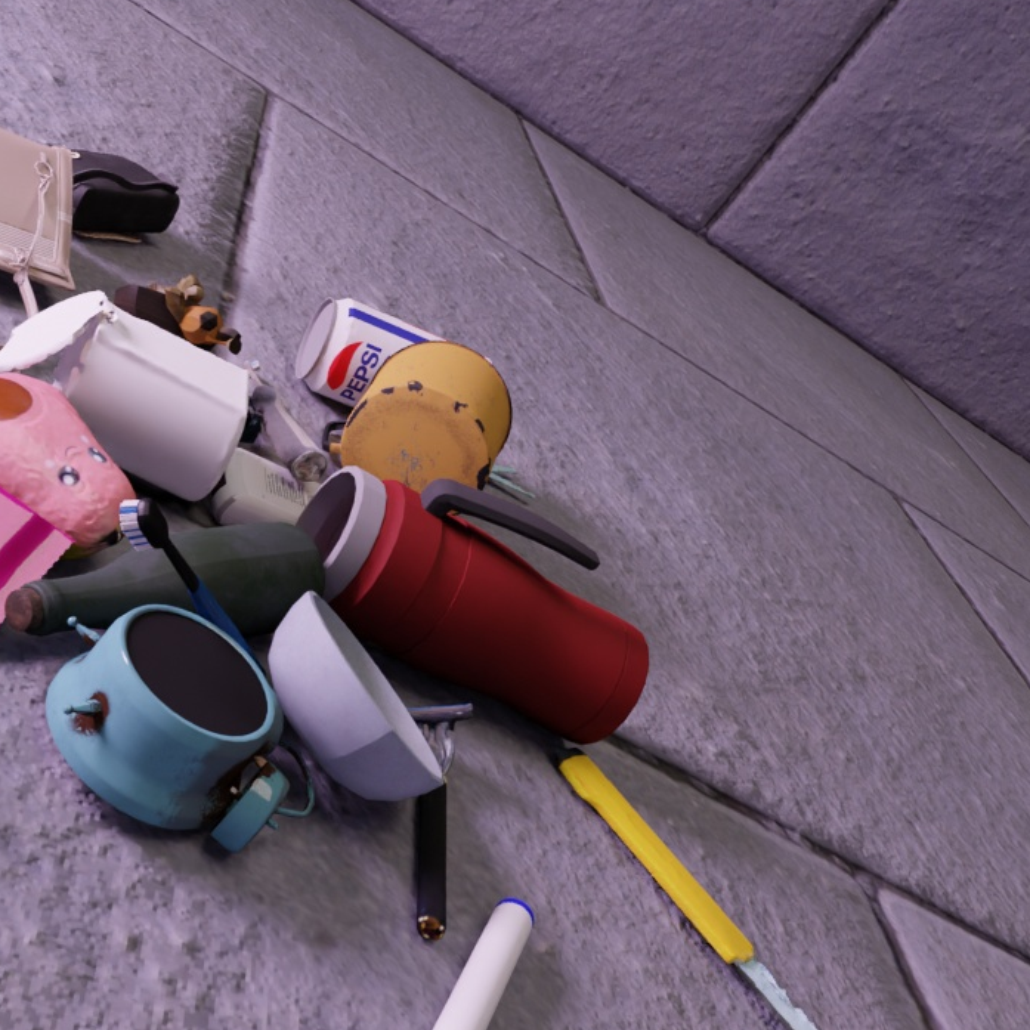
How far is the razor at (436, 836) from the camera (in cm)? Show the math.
Edge pixels: (433, 704), (439, 939)
True size across the line of sight ≈ 11.0 cm
Size in pixels = sqrt((439 - 433)^2 + (939 - 704)^2) = 235 px
Focal length ≈ 1360 px
Distance = focal length * true size / size in pixels = 1360 * 11.0 / 235 = 63.7 cm
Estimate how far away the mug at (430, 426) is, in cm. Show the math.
Edge pixels: (329, 436), (508, 436)
True size across the line of sight ≈ 11.7 cm
Size in pixels = 508 - 329 = 179 px
Distance = focal length * true size / size in pixels = 1360 * 11.7 / 179 = 88.9 cm
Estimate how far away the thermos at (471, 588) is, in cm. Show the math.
Edge pixels: (304, 507), (643, 690)
True size across the line of sight ≈ 20.9 cm
Size in pixels = sqrt((643 - 304)^2 + (690 - 507)^2) = 385 px
Distance = focal length * true size / size in pixels = 1360 * 20.9 / 385 = 73.8 cm
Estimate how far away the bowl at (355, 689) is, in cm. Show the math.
Edge pixels: (289, 607), (426, 794)
True size across the line of sight ≈ 10.5 cm
Size in pixels = sqrt((426 - 289)^2 + (794 - 607)^2) = 232 px
Distance = focal length * true size / size in pixels = 1360 * 10.5 / 232 = 61.6 cm
